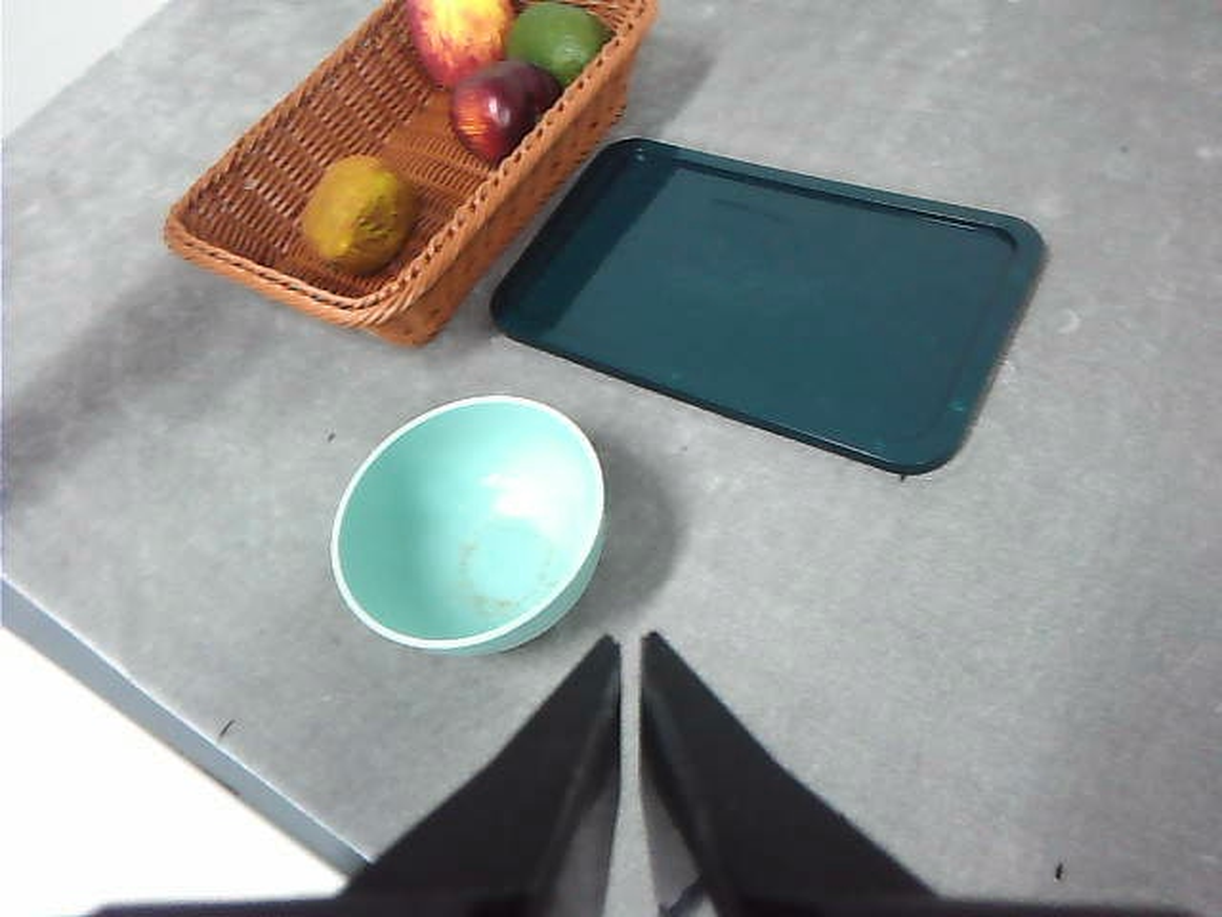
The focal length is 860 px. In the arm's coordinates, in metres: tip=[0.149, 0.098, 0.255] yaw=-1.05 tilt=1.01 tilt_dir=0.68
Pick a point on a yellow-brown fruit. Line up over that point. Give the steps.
Yellow-brown fruit: pixel (358, 213)
Going straight down, the gripper lands at: (784, 911)
Gap right in the picture: about -0.193 m
Gap up in the picture: about 0.341 m
Picture right, in the arm's axes = (cos(yaw), sin(yaw)) = (cos(-1.05), sin(-1.05)) = (0.498, -0.867)
Picture up, in the arm's axes = (-sin(yaw), cos(yaw)) = (0.867, 0.498)
Move = gap right * picture right + gap up * picture up = -0.193 * (0.498, -0.867) + 0.341 * (0.867, 0.498) = (0.200, 0.337) m
Goal = tip + move = (0.149, 0.098) + (0.200, 0.337) = (0.349, 0.435) m
Length of the move = sqrt(0.200^2 + 0.337^2) = 0.392 m
Lined up already (within 0.02 m)? 0.392 >= 0.02, so no
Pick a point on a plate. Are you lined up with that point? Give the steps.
Plate: pixel (783, 295)
Going straight down, the gripper lands at: (784, 911)
Gap right in the picture: about 0.032 m
Gap up in the picture: about 0.286 m
Picture right, in the arm's axes = (cos(yaw), sin(yaw)) = (cos(-1.05), sin(-1.05)) = (0.498, -0.867)
Picture up, in the arm's axes = (-sin(yaw), cos(yaw)) = (0.867, 0.498)
Move = gap right * picture right + gap up * picture up = 0.032 * (0.498, -0.867) + 0.286 * (0.867, 0.498) = (0.264, 0.115) m
Goal = tip + move = (0.149, 0.098) + (0.264, 0.115) = (0.413, 0.213) m
Length of the move = sqrt(0.264^2 + 0.115^2) = 0.288 m
Lined up (within 0.02 m)? 0.288 >= 0.02, so no
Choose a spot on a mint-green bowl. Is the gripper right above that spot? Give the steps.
Mint-green bowl: pixel (472, 522)
Going straight down, the gripper lands at: (784, 911)
Gap right in the picture: about -0.132 m
Gap up in the picture: about 0.170 m
Picture right, in the arm's axes = (cos(yaw), sin(yaw)) = (cos(-1.05), sin(-1.05)) = (0.498, -0.867)
Picture up, in the arm's axes = (-sin(yaw), cos(yaw)) = (0.867, 0.498)
Move = gap right * picture right + gap up * picture up = -0.132 * (0.498, -0.867) + 0.170 * (0.867, 0.498) = (0.082, 0.199) m
Goal = tip + move = (0.149, 0.098) + (0.082, 0.199) = (0.231, 0.297) m
Length of the move = sqrt(0.082^2 + 0.199^2) = 0.215 m
Lined up (within 0.02 m)? 0.215 >= 0.02, so no
